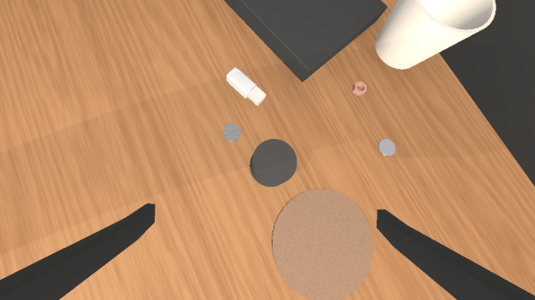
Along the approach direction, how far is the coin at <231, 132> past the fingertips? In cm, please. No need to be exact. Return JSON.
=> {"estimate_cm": 15}
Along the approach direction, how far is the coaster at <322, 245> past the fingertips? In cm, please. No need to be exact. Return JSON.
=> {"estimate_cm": 13}
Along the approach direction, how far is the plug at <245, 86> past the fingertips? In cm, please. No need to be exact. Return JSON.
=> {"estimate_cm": 16}
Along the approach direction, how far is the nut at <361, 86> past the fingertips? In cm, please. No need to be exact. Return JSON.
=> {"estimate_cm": 19}
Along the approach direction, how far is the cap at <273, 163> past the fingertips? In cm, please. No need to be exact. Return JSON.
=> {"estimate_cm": 12}
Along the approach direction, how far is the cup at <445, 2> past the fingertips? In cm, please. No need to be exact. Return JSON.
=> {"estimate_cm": 18}
